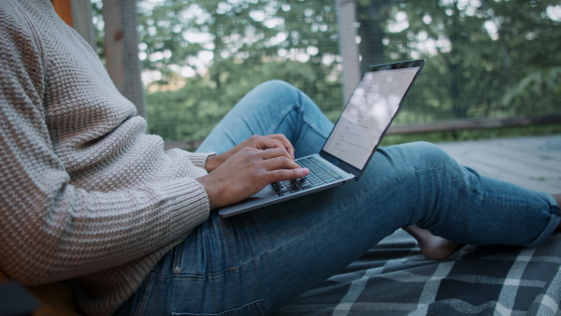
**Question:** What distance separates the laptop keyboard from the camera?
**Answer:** 87.3 cm

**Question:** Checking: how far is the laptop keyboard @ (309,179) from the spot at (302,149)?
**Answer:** 29.3 cm

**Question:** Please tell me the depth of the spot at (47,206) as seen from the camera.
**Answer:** 66.9 cm

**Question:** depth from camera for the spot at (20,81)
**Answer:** 69.9 cm

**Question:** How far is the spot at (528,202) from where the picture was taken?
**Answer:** 102.0 cm

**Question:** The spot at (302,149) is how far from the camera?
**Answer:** 116.2 cm

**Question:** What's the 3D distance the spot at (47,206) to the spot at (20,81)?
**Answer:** 15.7 cm

